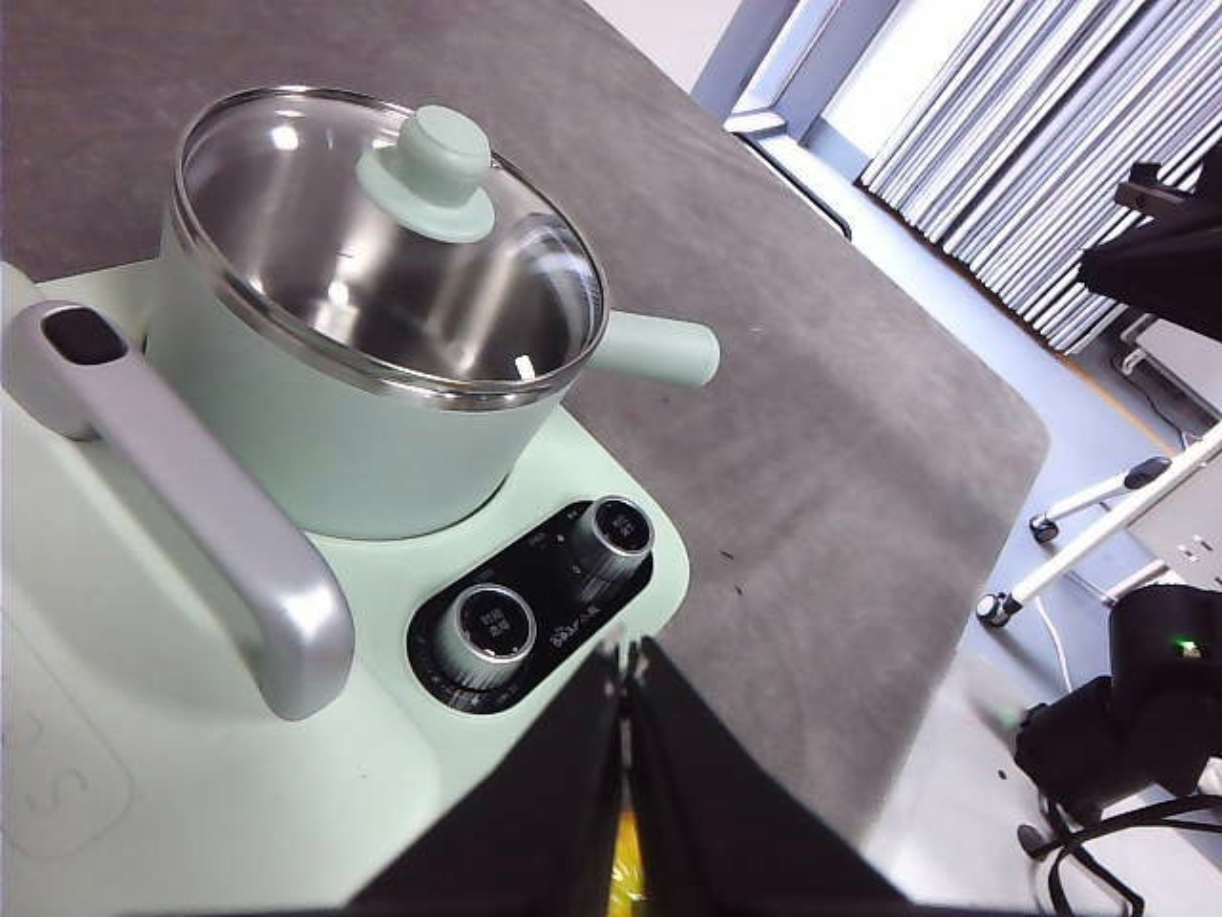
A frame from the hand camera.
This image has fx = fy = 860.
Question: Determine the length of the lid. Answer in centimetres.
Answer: 15.1cm

